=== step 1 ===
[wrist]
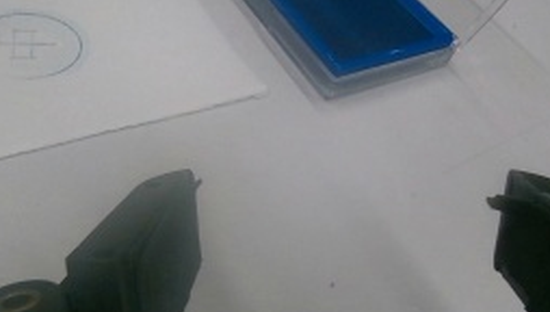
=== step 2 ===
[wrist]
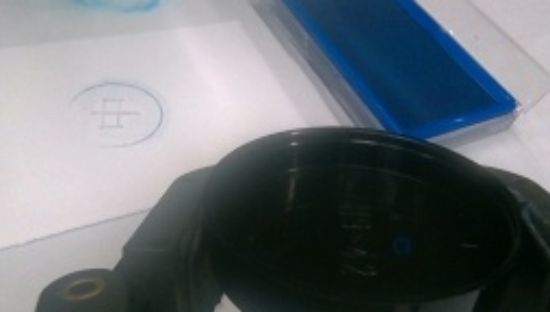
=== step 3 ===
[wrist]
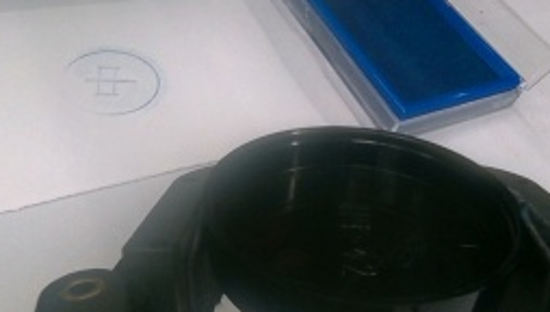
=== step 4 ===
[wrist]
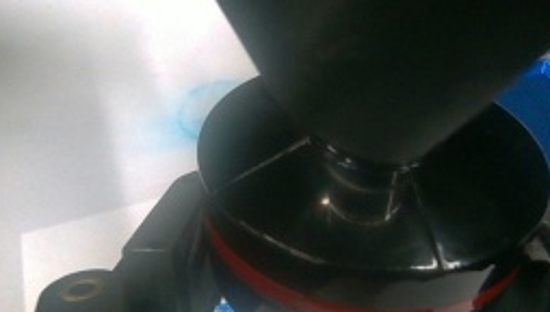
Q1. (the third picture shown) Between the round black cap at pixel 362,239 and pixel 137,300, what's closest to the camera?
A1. pixel 137,300

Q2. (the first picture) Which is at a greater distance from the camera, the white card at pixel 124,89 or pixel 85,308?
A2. white card at pixel 124,89

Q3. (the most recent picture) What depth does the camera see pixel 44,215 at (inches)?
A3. 7.2

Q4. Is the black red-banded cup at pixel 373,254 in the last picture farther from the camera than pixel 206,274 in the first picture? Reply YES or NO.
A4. NO.

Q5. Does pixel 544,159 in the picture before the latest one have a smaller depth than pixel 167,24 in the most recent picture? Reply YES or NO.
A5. YES.

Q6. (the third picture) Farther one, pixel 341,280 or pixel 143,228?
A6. pixel 341,280

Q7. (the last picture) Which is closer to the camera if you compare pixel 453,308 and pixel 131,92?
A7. pixel 453,308

